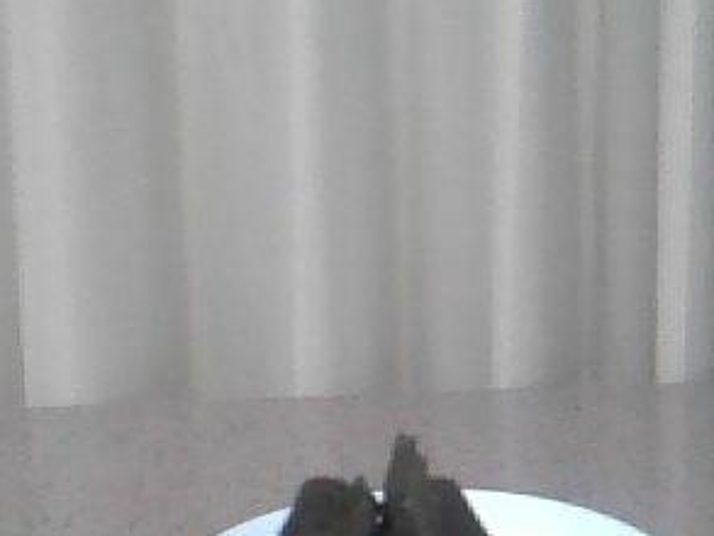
Say the depth of point (179, 507). Reply in plain English. Somewhere near 57 cm.
Estimate depth: point (639, 201). Reply in plain English. About 78 cm.
Need depth of point (676, 230) from the camera. Reply in plain English. It's roughly 77 cm from the lens.
How far are point (522, 142) and point (676, 230) from each other? Reply in plain English. I get 12 cm.
Estimate the real-world distance between point (179, 507) and point (305, 405). Reply in plain English. 20 cm or so.
Could you tell me how far apart point (388, 322) and point (639, 201) really are? Reply in plain English. I'd say 18 cm.
